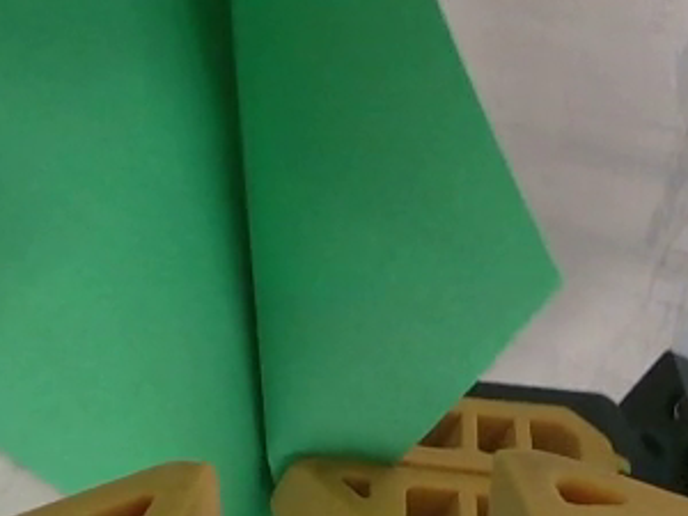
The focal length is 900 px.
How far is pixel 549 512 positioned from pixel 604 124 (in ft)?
0.904

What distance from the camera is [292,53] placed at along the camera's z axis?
12.6 centimetres

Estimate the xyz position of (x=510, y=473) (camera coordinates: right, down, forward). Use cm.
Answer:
(1.6, 2.0, 8.7)

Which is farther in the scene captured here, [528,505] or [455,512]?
[455,512]

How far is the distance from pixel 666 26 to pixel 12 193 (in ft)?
1.089

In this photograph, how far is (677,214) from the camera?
0.510 metres

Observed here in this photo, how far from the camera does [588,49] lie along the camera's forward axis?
0.960 ft

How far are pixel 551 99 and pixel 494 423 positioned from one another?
0.126m

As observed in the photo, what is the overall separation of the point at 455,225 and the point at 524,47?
0.431 ft

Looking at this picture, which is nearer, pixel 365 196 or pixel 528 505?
pixel 528 505

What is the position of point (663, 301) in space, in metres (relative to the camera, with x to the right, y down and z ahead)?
(0.194, 0.025, 0.546)

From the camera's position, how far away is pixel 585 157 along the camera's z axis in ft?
1.059

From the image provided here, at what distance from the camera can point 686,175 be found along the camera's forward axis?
1.643ft

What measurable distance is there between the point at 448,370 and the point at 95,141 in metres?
0.066

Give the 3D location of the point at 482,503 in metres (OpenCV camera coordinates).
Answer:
(0.026, 0.045, 0.172)

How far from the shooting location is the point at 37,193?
0.116 m

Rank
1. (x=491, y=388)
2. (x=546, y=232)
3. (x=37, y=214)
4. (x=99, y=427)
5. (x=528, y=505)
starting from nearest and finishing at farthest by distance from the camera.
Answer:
(x=528, y=505) → (x=37, y=214) → (x=99, y=427) → (x=491, y=388) → (x=546, y=232)

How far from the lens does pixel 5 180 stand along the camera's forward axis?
0.111 meters

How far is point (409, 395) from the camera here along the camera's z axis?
0.508 feet

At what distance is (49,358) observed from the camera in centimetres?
12.7

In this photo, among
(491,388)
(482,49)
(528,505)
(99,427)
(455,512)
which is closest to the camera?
(528,505)
